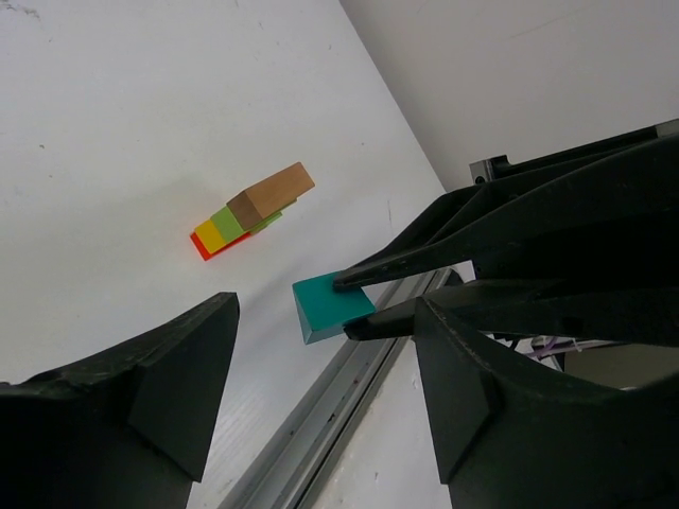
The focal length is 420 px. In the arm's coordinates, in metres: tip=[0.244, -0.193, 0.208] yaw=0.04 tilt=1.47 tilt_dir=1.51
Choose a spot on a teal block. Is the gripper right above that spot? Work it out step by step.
Teal block: pixel (324, 308)
Spot straight below the gripper: (112, 393)
Error right in the image ≈ 0.012 m
Error up in the image ≈ 0.006 m
Image right, in the arm's axes = (cos(yaw), sin(yaw)) = (cos(0.04), sin(0.04)) = (0.999, 0.040)
Image up, in the arm's axes = (-sin(yaw), cos(yaw)) = (-0.040, 0.999)
Move = error right × image right + error up × image up = 0.012 × (0.999, 0.040) + 0.006 × (-0.040, 0.999) = (0.012, 0.006) m
Target = tip + move = (0.244, -0.193) + (0.012, 0.006) = (0.256, -0.187) m
Length of the move = √(0.012² + 0.006²) = 0.013 m
Lined up (within 0.02 m)? 0.013 < 0.02, so yes
